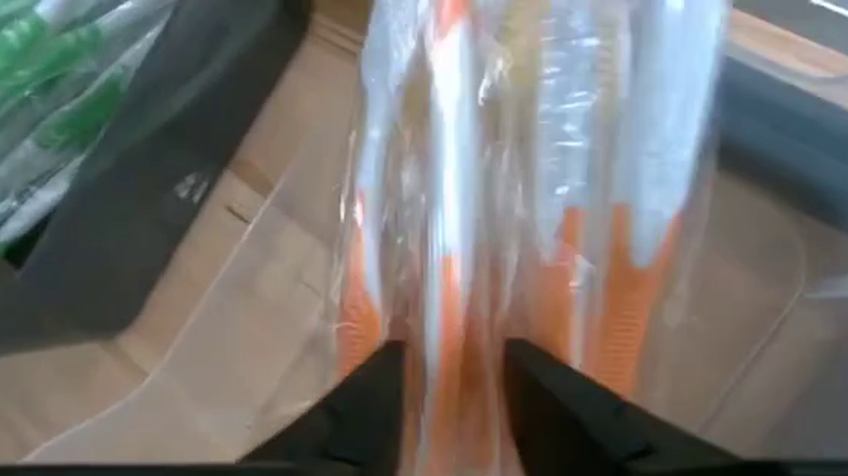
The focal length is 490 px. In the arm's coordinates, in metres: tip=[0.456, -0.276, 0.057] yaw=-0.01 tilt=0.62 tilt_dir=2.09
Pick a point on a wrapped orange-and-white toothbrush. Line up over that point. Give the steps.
Wrapped orange-and-white toothbrush: at (449, 303)
Where the gripper would land: (462, 356)
Error right in the picture ≈ 0.000 m
Error up in the picture ≈ 0.011 m
Picture right, in the arm's axes = (cos(yaw), sin(yaw)) = (cos(-0.01), sin(-0.01)) = (1.000, -0.010)
Picture up, in the arm's axes = (-sin(yaw), cos(yaw)) = (0.010, 1.000)
Move = error right × picture right + error up × picture up = 0.000 × (1.000, -0.010) + 0.011 × (0.010, 1.000) = (0.000, 0.011) m
New position = tip + move = (0.456, -0.276) + (0.000, 0.011) = (0.456, -0.265) m
Length of the move = √(0.000² + 0.011²) = 0.011 m
Lined up already (within 0.02 m)? 0.011 < 0.02, so yes
